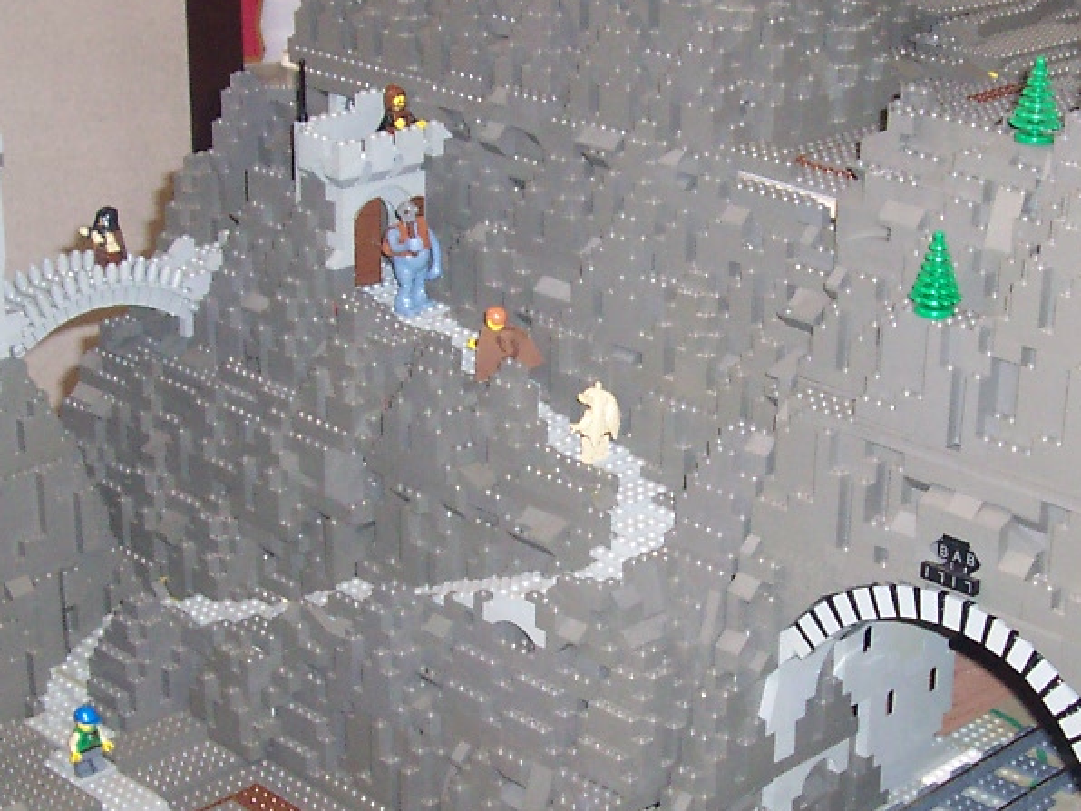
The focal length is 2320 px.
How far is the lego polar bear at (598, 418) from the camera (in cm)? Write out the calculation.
Edge pixels: (604, 387), (585, 463)
Actual size ≈ 4.3 cm
Size in pixels = √((604 - 585)² + (463 - 387)²) = 78 px
Distance = focal length · actual size / size in pixels = 2320 · 4.3 / 78 = 127.9 cm
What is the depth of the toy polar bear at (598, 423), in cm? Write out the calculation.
Edge pixels: (603, 385), (583, 462)
Actual size ≈ 4.3 cm
Size in pixels = √((603 - 583)² + (462 - 385)²) = 80 px
Distance = focal length · actual size / size in pixels = 2320 · 4.3 / 80 = 124.7 cm
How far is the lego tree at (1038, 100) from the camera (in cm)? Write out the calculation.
Edge pixels: (1032, 66), (1051, 143)
Actual size ≈ 3.7 cm
Size in pixels = √((1051 - 1032)² + (143 - 66)²) = 79 px
Distance = focal length · actual size / size in pixels = 2320 · 3.7 / 79 = 108.7 cm
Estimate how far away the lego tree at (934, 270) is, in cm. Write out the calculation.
Edge pixels: (944, 231), (918, 316)
Actual size ≈ 4.2 cm
Size in pixels = √((944 - 918)² + (316 - 231)²) = 89 px
Distance = focal length · actual size / size in pixels = 2320 · 4.2 / 89 = 109.5 cm
